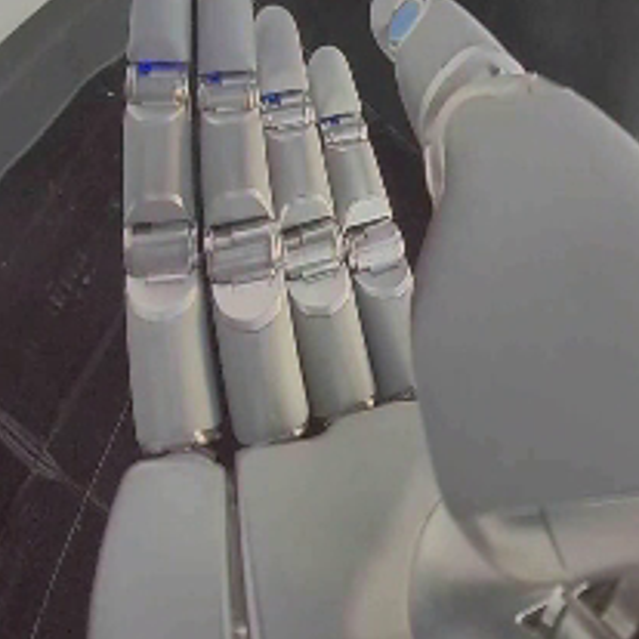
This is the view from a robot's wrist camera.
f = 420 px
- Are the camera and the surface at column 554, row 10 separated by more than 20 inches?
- yes
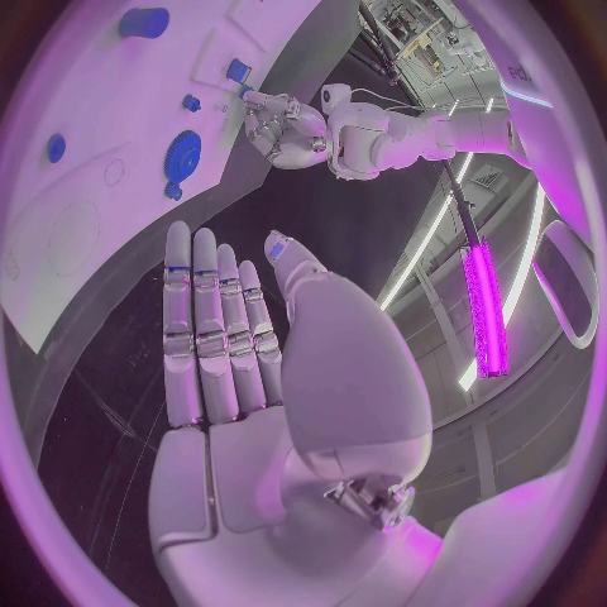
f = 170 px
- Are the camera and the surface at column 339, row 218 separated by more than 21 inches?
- yes
